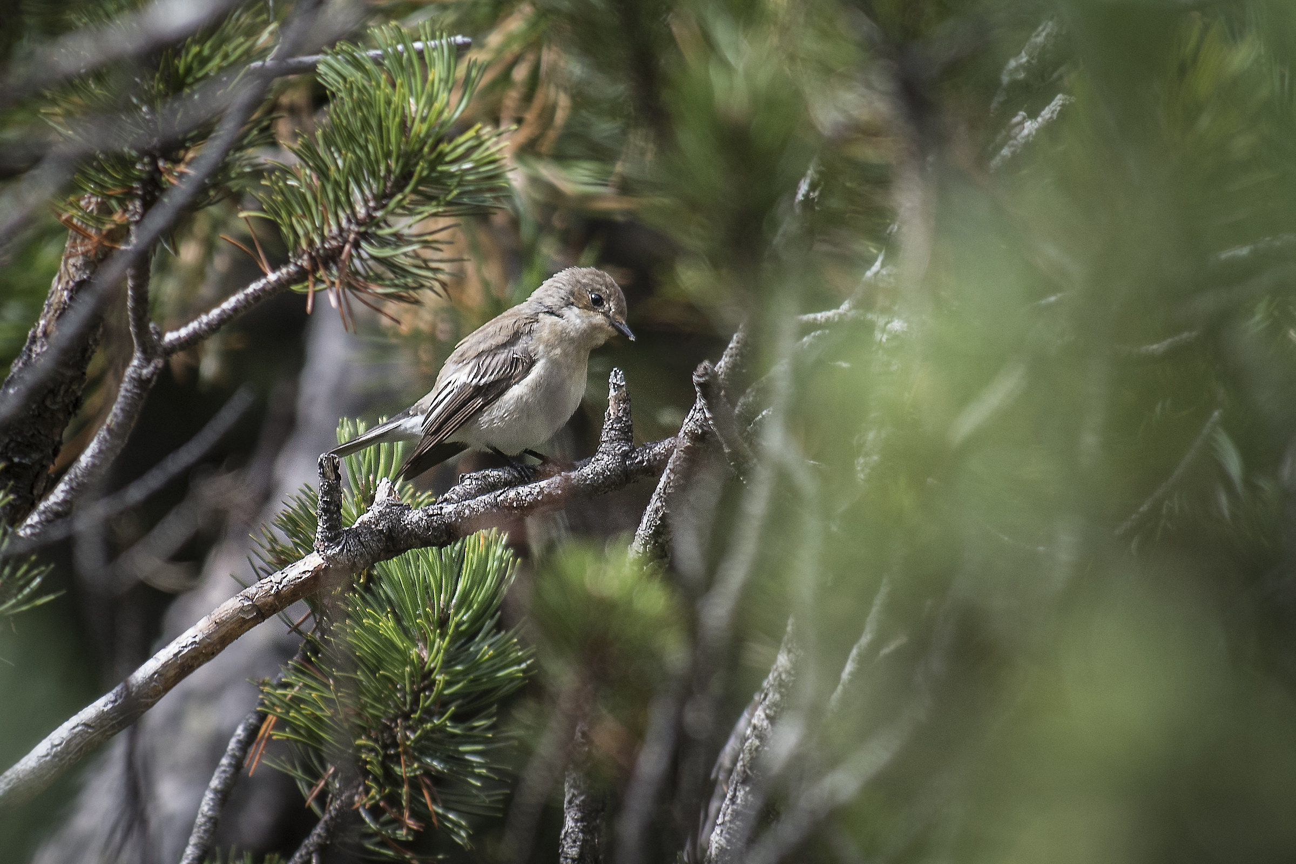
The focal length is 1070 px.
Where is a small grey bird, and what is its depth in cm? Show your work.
Position in the image: (511, 376)
Edge pixels: (337, 453), (620, 290)
Size in pixels = √((620 - 337)² + (453 - 290)²) = 327 px
Actual size ≈ 12.2 cm
Distance from the camera = focal length × actual size / size in pixels = 1070 × 12.2 / 327 = 39.9 cm
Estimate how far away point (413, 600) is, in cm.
25.5
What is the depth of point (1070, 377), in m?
0.158
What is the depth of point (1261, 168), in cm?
14.6
